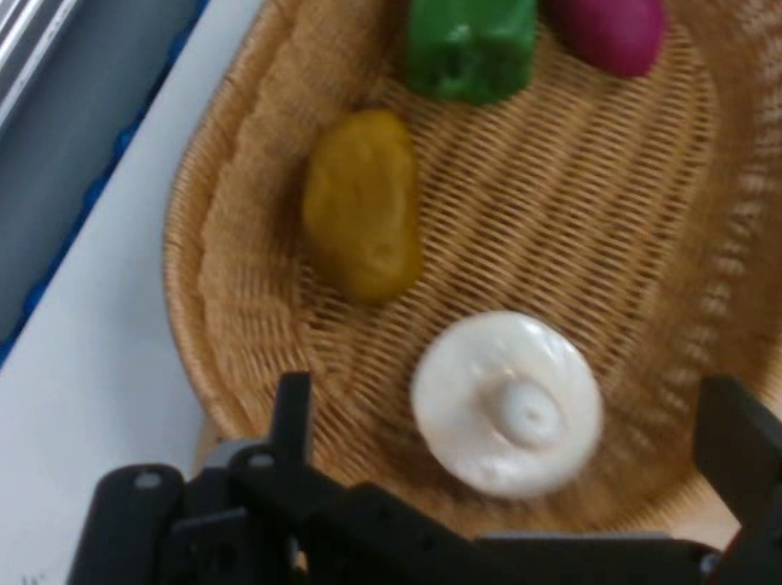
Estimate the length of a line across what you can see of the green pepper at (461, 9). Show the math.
Physical size ~ 5.7 cm
Endpoints: (411, 7), (535, 13)
Apparent size = sqrt((535 - 411)**2 + (13 - 7)**2) = 124 px
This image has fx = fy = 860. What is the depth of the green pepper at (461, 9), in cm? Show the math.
Distance from the camera = focal length * physical size / apparent size = 860 * 5.7 / 124 = 39.5 cm
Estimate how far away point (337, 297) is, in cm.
42.6
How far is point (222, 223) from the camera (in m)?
0.415
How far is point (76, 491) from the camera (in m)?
0.429
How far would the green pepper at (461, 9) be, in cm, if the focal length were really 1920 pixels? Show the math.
Distance from the camera = focal length * physical size / apparent size = 1920 * 5.7 / 124 = 88.3 cm
